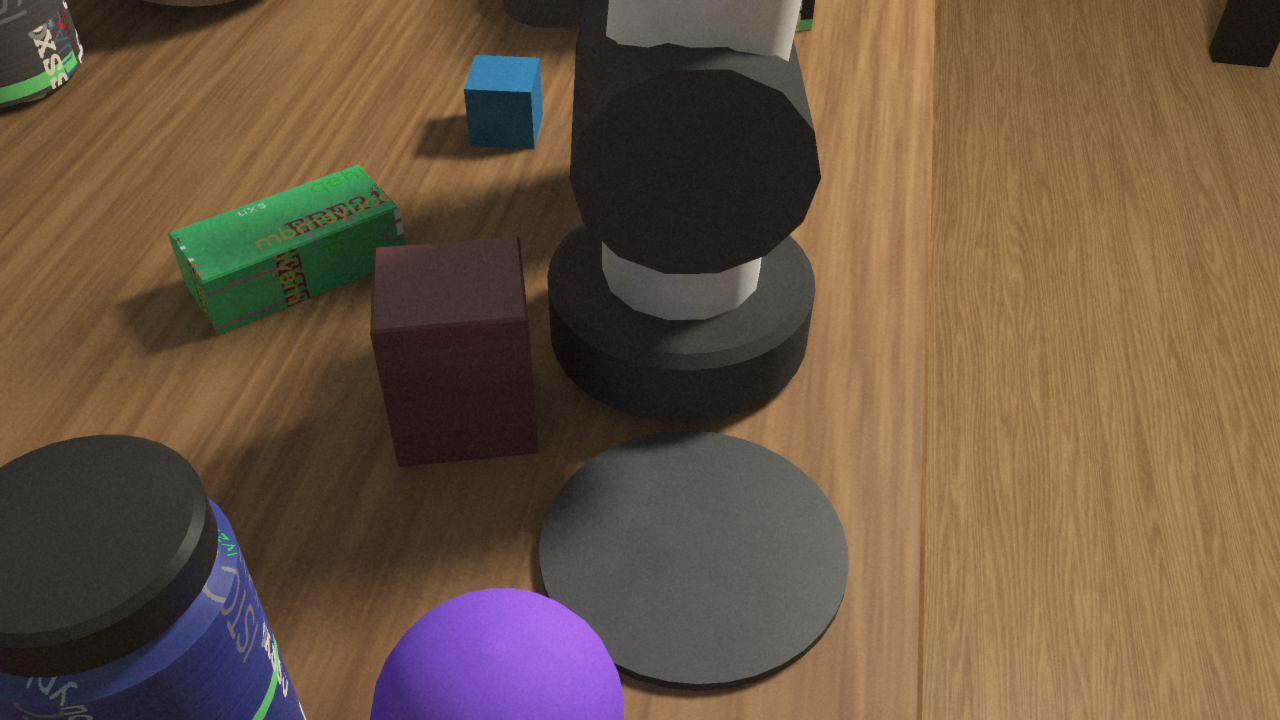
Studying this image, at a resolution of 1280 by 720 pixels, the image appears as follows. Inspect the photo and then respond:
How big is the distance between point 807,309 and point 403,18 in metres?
0.34

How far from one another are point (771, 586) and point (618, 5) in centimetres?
18.8

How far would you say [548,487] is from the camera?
40.1cm

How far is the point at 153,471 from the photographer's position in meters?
0.25

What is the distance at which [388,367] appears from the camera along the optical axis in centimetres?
37.2

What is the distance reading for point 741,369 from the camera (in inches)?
15.98

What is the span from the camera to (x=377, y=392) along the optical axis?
0.43 meters

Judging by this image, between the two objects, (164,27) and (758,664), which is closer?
(758,664)

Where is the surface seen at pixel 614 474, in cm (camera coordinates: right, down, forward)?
(-0.9, 4.0, 40.1)

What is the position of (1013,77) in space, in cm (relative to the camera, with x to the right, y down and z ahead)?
(62.2, -47.0, 190.2)

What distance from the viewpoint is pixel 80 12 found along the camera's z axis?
64.3cm

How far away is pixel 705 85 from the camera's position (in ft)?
1.09

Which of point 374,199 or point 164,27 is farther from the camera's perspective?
point 164,27

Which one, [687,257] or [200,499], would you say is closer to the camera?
[200,499]

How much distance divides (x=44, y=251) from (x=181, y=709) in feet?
1.02

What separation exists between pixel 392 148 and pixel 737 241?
0.24 m

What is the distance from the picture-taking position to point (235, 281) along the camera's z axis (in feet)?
1.46
